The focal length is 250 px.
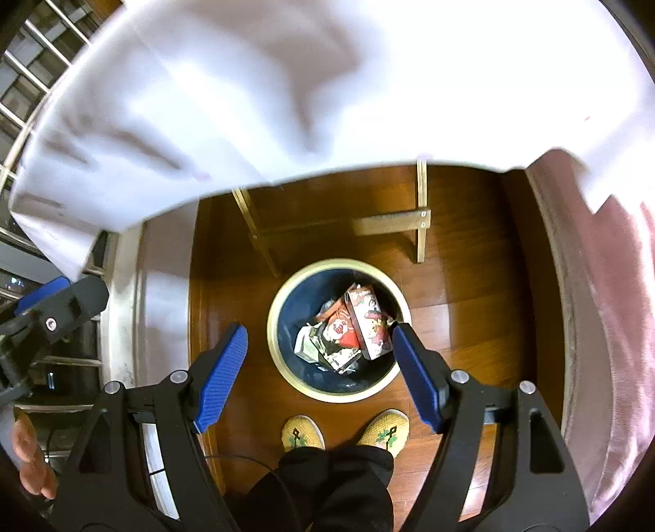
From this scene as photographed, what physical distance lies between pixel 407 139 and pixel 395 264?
1.967 ft

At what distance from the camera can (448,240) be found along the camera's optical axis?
70.4 cm

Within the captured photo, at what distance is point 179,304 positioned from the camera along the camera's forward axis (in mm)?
701

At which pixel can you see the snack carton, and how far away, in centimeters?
(369,323), 53.0 centimeters

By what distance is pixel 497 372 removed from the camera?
56.3 cm

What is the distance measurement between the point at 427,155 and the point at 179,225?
0.815 meters

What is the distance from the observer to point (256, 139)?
14.7 cm

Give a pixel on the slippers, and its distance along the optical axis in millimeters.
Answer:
(303, 432), 604 millimeters

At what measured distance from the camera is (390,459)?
1.604 ft

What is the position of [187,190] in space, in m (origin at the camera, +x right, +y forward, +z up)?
(-0.126, 0.205, 0.063)

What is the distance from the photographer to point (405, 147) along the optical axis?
16.0 cm

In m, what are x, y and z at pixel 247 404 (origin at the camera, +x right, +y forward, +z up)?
(-0.250, 0.705, -0.480)

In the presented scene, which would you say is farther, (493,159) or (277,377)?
(277,377)

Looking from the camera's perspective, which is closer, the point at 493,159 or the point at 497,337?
the point at 493,159

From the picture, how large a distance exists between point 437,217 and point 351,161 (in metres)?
0.648

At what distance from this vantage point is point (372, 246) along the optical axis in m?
0.749

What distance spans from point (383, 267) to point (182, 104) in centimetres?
68.1

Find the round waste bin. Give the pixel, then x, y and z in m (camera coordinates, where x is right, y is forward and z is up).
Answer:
[283,315], at (-0.083, 0.514, -0.118)

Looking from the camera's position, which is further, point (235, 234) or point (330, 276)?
point (235, 234)

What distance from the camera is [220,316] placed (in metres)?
0.803
